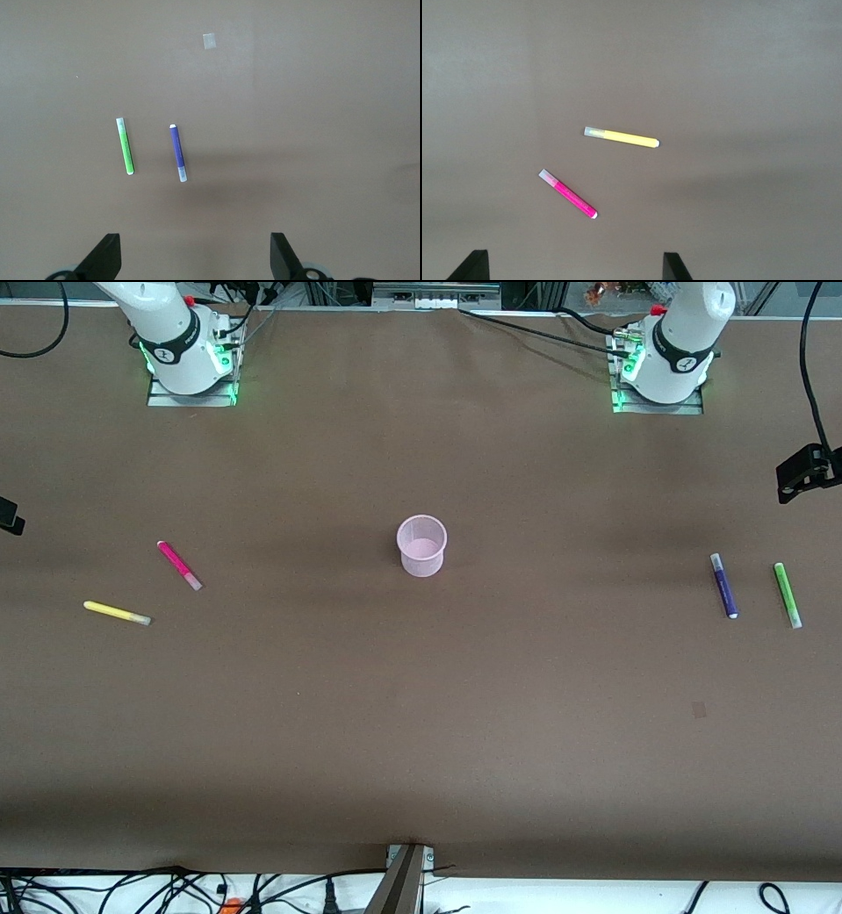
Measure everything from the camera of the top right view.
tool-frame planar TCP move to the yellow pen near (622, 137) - right 5.5 centimetres, up 4.1 centimetres
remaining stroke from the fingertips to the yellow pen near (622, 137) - 36.6 centimetres
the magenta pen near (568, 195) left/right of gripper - left
